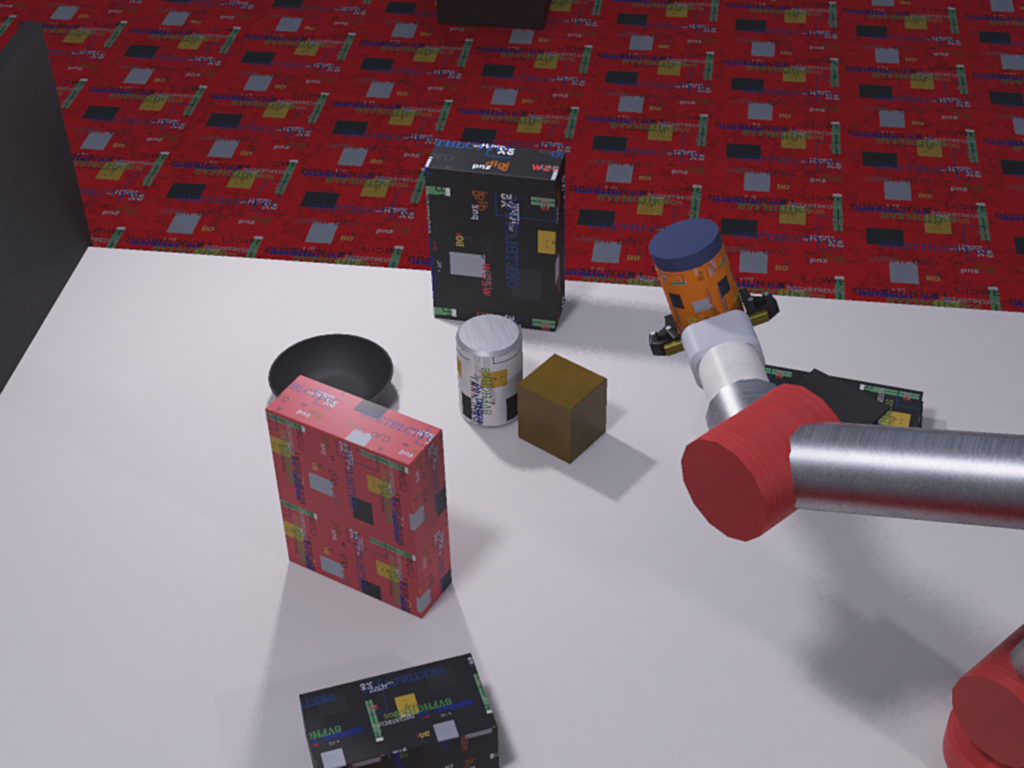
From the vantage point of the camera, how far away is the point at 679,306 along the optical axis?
4.762 ft

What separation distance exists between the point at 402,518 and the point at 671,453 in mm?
387

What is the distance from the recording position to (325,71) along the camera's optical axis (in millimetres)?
3927

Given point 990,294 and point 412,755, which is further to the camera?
point 990,294

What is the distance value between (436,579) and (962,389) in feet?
2.212

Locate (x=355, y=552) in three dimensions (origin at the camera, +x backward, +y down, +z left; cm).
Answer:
(-156.2, 16.7, 15.5)

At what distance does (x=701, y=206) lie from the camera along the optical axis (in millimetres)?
3441

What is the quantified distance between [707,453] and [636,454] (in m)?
0.515

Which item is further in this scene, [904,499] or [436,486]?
[436,486]

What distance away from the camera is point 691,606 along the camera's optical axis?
1.578 m

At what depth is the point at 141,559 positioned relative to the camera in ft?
5.383

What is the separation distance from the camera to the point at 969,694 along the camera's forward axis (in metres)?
1.354

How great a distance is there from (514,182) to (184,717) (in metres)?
0.696

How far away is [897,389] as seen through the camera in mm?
1756

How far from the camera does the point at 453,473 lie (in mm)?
1731

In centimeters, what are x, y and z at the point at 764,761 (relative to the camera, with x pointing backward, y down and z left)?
(-143.4, 34.3, -23.0)

